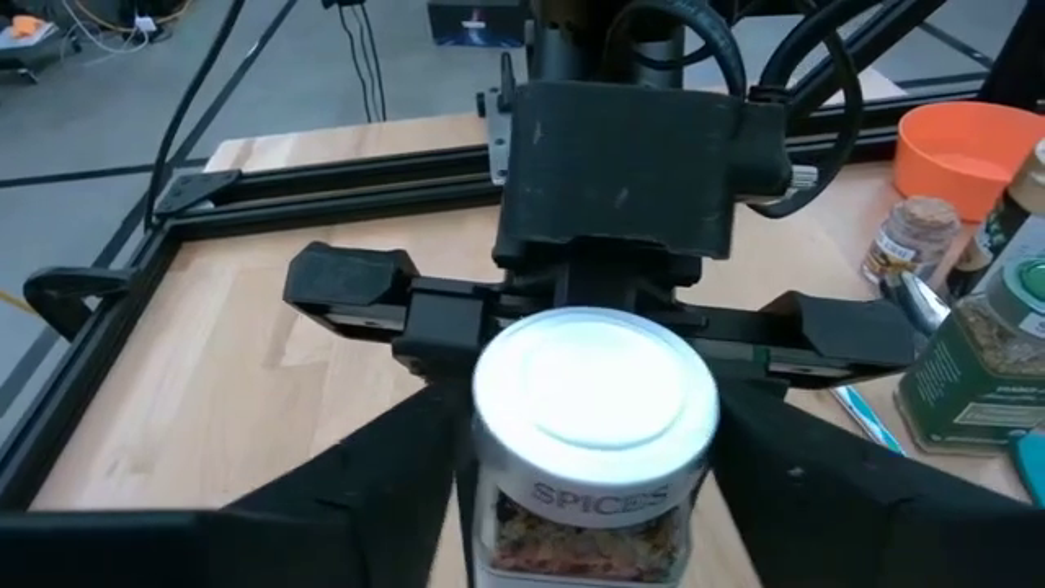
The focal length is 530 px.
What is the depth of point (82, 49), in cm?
337.8
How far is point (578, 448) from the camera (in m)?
0.082
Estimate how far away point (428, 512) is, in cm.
8.5
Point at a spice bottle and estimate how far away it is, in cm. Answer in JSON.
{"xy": [970, 392], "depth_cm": 24.2}
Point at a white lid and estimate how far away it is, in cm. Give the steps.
Location: (593, 384)
Opposite edges: (475, 399), (717, 399)
Span in pixels = 717 - 475 = 242 px
Physical span ≈ 4.1 cm
Depth = focal length × physical span / span in pixels = 530 × 4.1 / 242 = 9.0 cm
